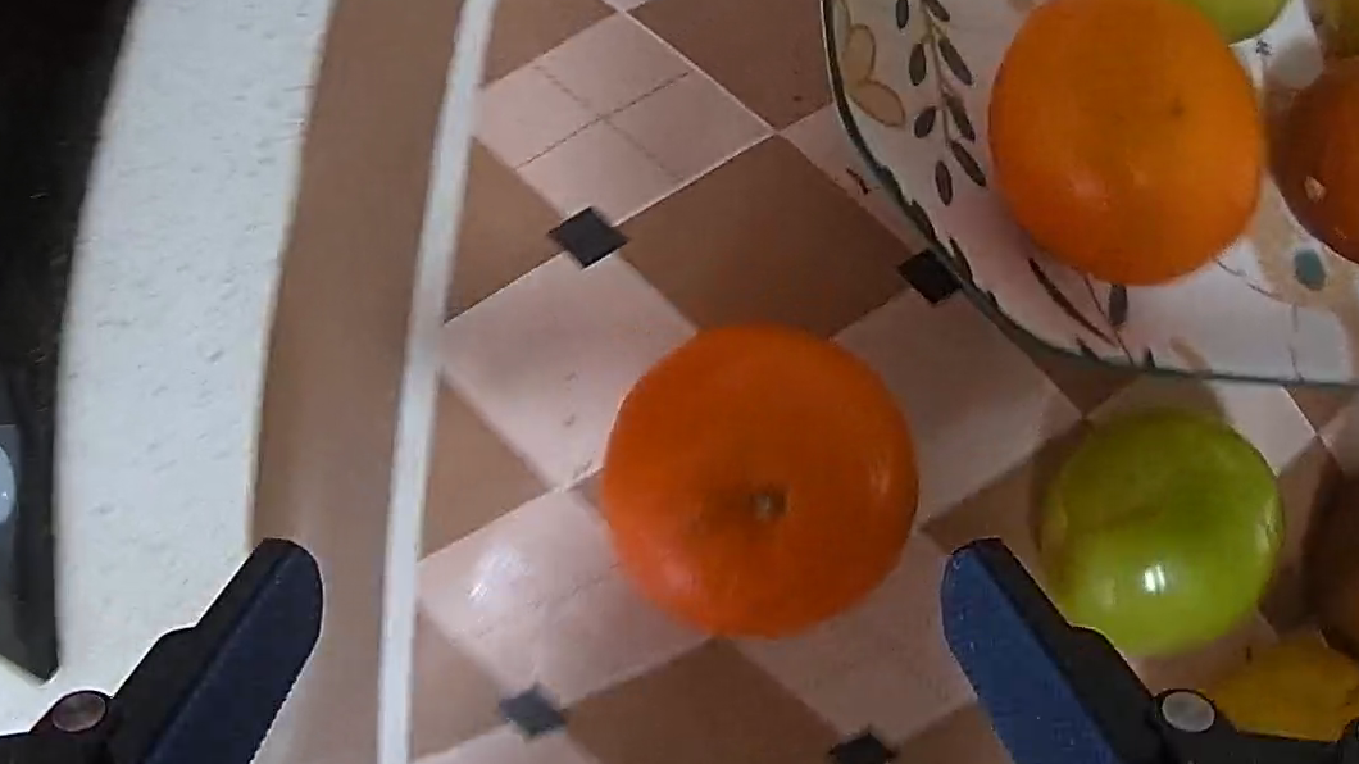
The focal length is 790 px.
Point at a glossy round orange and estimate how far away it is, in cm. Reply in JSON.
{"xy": [760, 486], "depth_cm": 13.1}
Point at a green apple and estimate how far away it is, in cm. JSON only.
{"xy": [1167, 509], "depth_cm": 12.1}
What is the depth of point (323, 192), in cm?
19.7
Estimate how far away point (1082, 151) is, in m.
0.124
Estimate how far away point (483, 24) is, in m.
0.195
